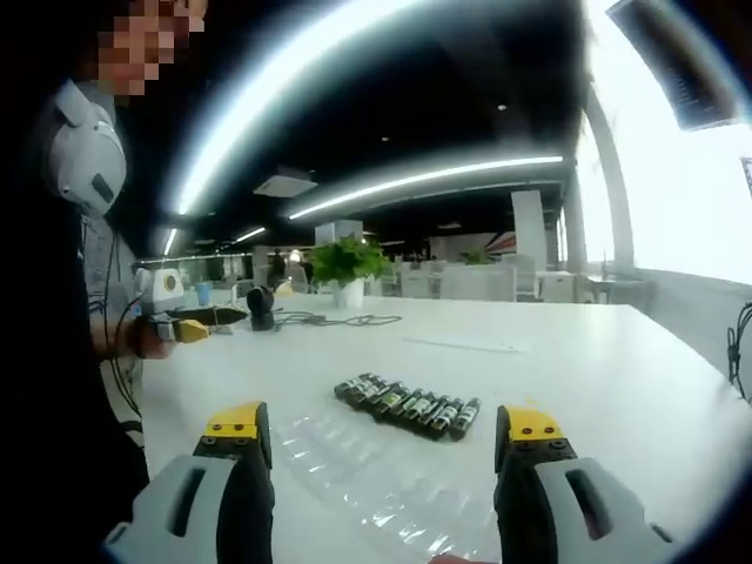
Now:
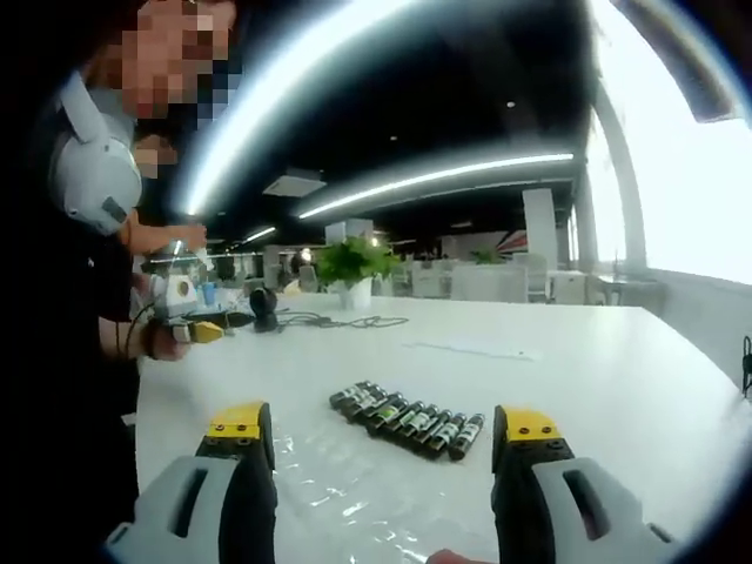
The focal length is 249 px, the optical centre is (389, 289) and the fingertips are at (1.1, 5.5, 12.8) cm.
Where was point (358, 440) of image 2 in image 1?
[365, 425]
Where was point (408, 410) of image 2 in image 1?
[409, 397]
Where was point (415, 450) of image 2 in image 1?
[418, 431]
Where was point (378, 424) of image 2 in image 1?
[383, 410]
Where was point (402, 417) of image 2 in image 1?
[405, 403]
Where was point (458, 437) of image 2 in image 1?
[458, 418]
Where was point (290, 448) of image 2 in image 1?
[301, 436]
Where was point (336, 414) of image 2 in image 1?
[341, 403]
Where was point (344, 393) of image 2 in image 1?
[348, 383]
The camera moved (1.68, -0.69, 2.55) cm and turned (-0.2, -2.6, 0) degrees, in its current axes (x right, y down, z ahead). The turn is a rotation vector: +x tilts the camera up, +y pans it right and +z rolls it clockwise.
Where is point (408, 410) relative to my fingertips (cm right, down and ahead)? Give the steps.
Same point in image 1: (409, 397)
Lens distortion: too large to triangulate
Estimated depth ~ 26.3 cm
Right of the camera ~ 2.2 cm
Down from the camera ~ 14.0 cm
Offset = (right, down, depth) - fingertips = (2.2, 14.0, 26.3) - (1.1, 5.5, 12.8) = (1.1, 8.5, 13.5) cm
Would the fingertips close on that exact spot? no
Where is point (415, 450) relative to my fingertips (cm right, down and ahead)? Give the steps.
Same point in image 1: (418, 431)
Lens distortion: too large to triangulate
Estimated depth ~ 21.2 cm
Right of the camera ~ 2.6 cm
Down from the camera ~ 16.2 cm
Offset = (right, down, depth) - fingertips = (2.6, 16.2, 21.2) - (1.1, 5.5, 12.8) = (1.5, 10.7, 8.4) cm
Would the fingertips close on that exact spot? no
